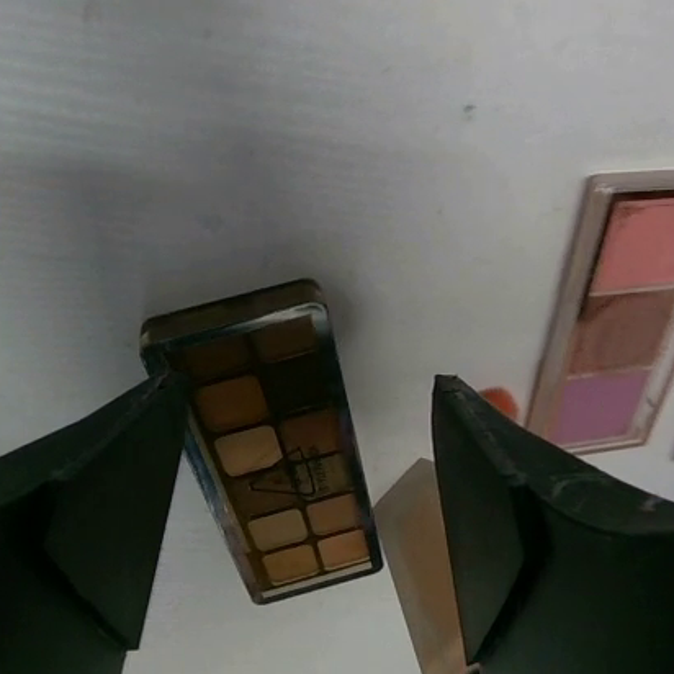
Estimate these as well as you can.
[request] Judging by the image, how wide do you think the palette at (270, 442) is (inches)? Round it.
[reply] approx. 2 inches
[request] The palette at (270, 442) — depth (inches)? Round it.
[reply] approx. 8 inches
